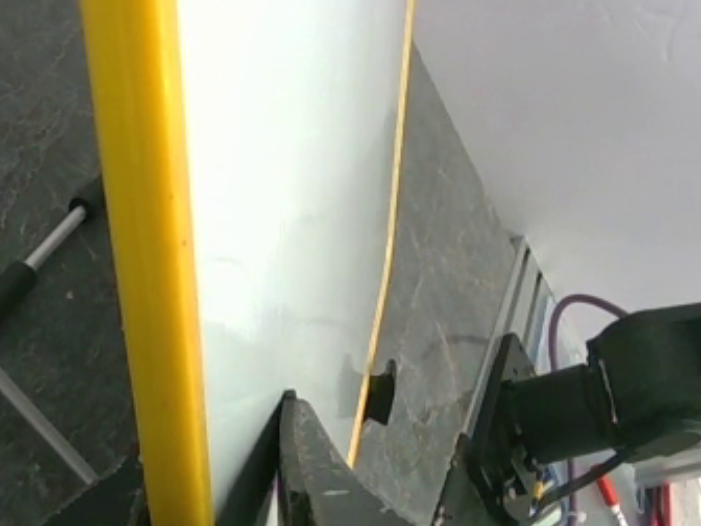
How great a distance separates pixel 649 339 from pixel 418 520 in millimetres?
206

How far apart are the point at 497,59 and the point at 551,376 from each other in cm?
35.8

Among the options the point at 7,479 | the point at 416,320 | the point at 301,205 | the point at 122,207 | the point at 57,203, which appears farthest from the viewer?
the point at 416,320

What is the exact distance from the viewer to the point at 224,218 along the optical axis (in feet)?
0.281

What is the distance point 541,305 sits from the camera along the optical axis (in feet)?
2.824

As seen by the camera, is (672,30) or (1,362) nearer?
(1,362)

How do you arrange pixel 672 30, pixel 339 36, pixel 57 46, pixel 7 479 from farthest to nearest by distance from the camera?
pixel 672 30 → pixel 57 46 → pixel 7 479 → pixel 339 36

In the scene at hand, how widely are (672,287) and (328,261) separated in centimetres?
76.6

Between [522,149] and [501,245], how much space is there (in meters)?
0.105

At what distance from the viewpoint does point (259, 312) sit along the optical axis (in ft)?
0.366

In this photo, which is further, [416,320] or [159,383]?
[416,320]

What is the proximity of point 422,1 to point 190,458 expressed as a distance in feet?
2.586

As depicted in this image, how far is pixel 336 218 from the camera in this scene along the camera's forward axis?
0.621 ft

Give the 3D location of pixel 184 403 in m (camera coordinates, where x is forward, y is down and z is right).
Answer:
(0.078, 0.014, -0.016)

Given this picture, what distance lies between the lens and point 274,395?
0.130 m

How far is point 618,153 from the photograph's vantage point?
83.4 centimetres

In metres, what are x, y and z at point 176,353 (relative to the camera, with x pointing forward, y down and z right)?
(0.074, 0.008, -0.016)

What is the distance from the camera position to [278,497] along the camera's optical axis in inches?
4.95

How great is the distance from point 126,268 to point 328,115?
9.3 centimetres

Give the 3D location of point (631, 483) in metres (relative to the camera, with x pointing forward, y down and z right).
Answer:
(0.850, 0.222, 0.279)

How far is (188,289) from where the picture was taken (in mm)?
72

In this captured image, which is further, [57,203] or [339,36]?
[57,203]

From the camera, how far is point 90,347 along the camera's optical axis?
0.275m
